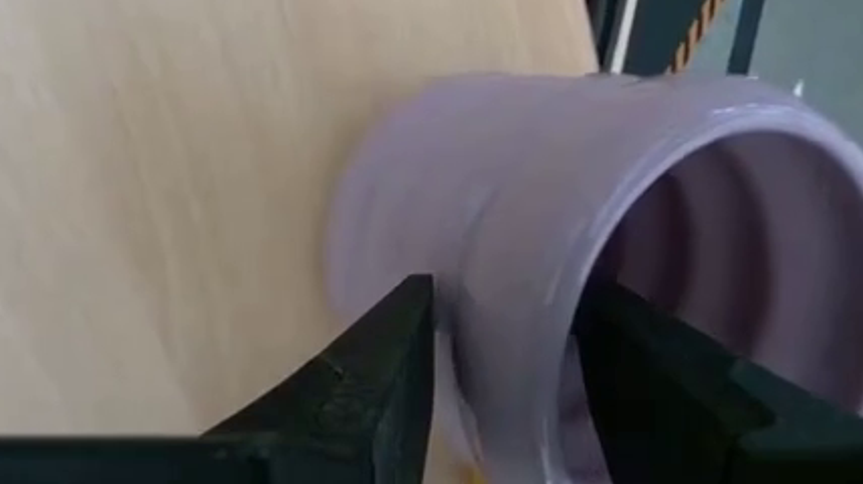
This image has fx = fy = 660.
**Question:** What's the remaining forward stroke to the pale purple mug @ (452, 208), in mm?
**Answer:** 21

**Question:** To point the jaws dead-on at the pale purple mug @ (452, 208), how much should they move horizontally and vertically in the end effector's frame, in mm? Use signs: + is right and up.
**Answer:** (-10, 7)

